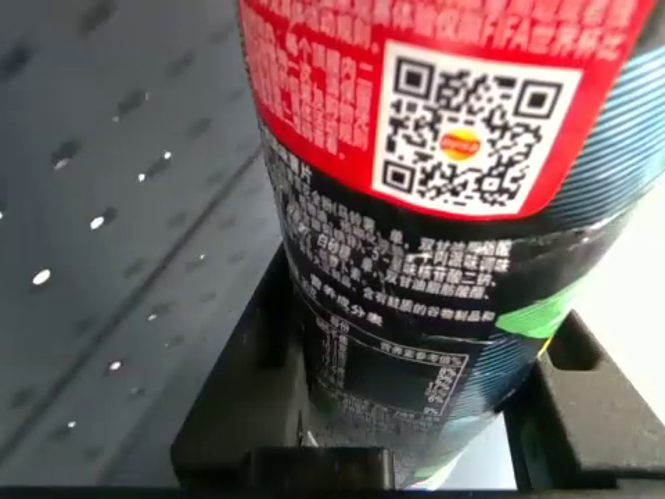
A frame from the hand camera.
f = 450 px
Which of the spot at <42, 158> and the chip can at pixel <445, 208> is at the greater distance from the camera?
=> spot at <42, 158>
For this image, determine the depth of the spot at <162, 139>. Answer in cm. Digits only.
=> 15.7
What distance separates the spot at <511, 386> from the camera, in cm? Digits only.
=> 7.8
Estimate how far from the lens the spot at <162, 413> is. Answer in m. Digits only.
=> 0.193
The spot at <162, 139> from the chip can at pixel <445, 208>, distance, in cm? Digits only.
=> 13.3
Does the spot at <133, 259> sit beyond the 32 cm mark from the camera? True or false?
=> False
